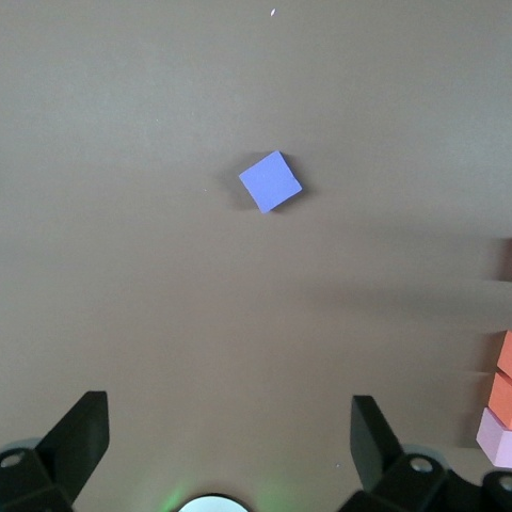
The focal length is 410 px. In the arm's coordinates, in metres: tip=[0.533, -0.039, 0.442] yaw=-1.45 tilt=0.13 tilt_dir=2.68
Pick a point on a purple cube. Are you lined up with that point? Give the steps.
Purple cube: pixel (270, 181)
Spot straight below the gripper: (270, 243)
Offset right in the picture ≈ 0.004 m
Offset up in the picture ≈ 0.089 m
Picture right, in the arm's axes = (cos(yaw), sin(yaw)) = (cos(-1.45), sin(-1.45)) = (0.121, -0.993)
Picture up, in the arm's axes = (-sin(yaw), cos(yaw)) = (0.993, 0.121)
Move = offset right × picture right + offset up × picture up = 0.004 × (0.121, -0.993) + 0.089 × (0.993, 0.121) = (0.089, 0.007) m
Goal = tip + move = (0.533, -0.039) + (0.089, 0.007) = (0.622, -0.032) m
Distance to move = √(0.089² + 0.007²) = 0.089 m
Lined up (within 0.02 m)? 0.089 ≥ 0.02, so no
